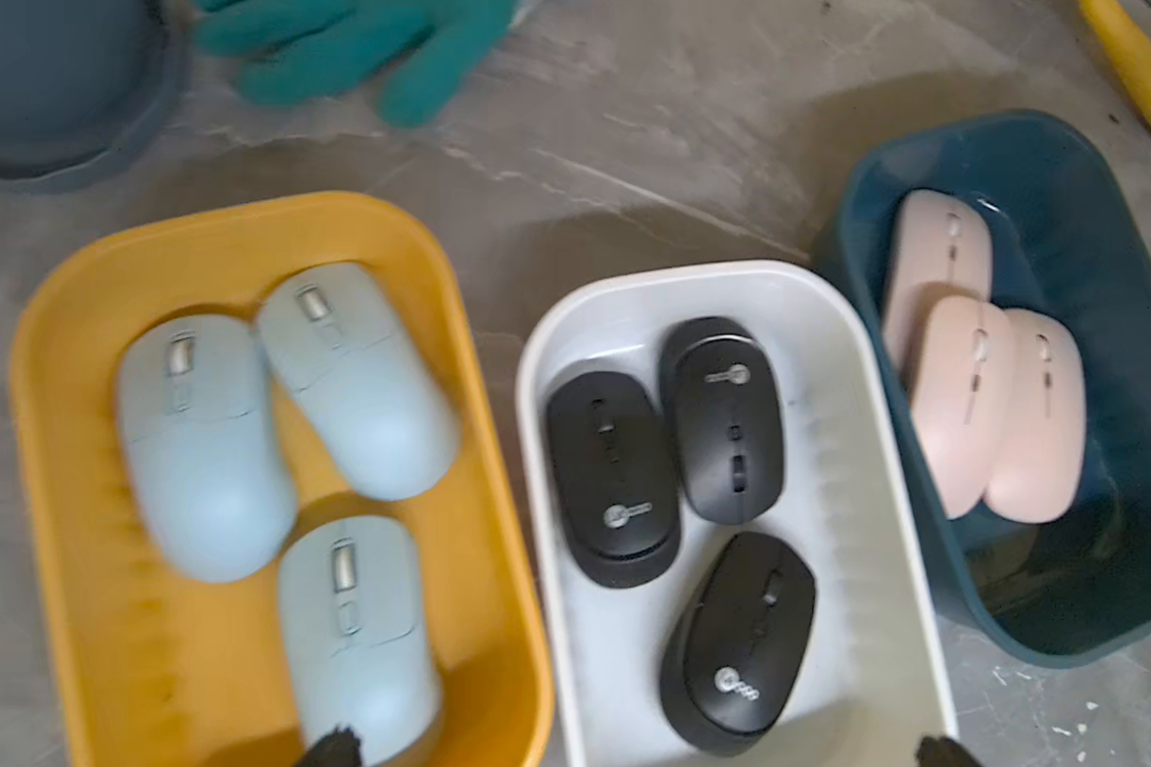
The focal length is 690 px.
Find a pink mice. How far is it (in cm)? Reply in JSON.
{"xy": [942, 243], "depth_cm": 38.1}
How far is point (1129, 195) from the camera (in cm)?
44.5
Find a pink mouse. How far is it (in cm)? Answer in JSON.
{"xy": [1038, 465], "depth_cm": 36.7}
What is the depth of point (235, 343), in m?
0.31
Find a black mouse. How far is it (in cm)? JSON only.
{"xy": [737, 643], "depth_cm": 31.9}
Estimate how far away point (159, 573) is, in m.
0.30
